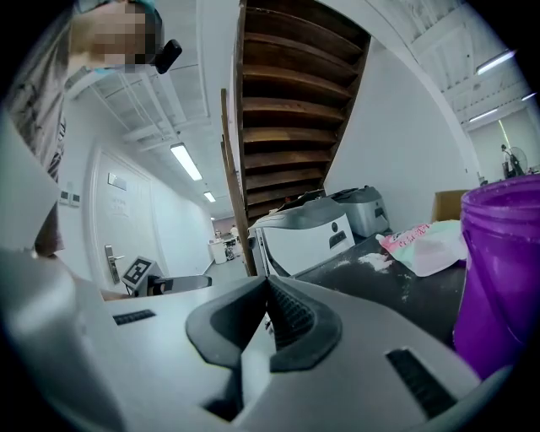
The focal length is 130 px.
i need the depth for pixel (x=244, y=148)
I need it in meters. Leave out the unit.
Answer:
1.126
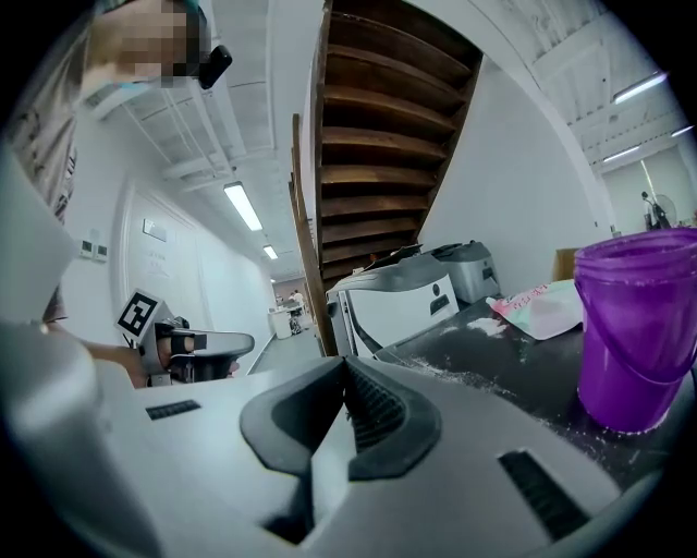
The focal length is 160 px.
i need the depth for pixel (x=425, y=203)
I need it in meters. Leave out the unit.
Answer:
1.555
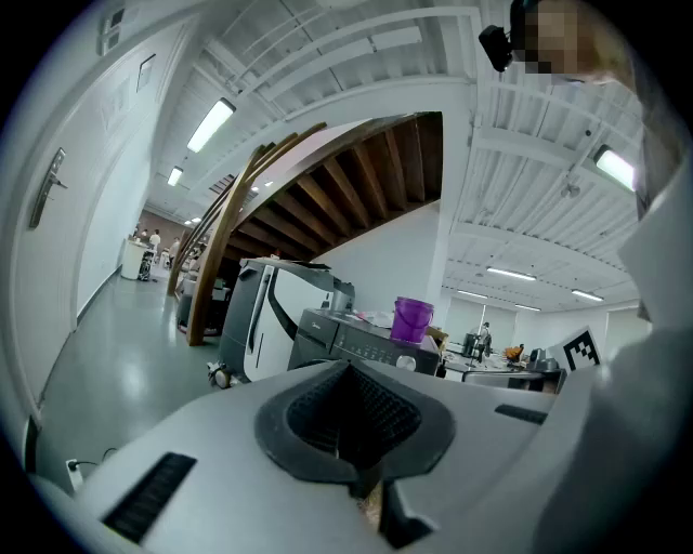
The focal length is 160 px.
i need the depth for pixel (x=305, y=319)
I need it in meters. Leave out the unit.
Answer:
0.714
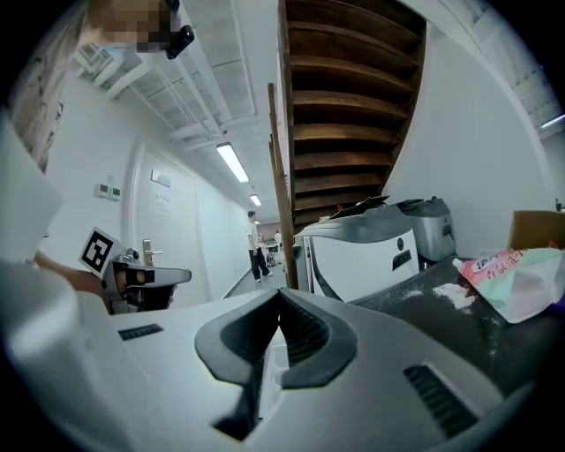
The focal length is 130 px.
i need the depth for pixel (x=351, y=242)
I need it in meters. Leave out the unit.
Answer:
0.454
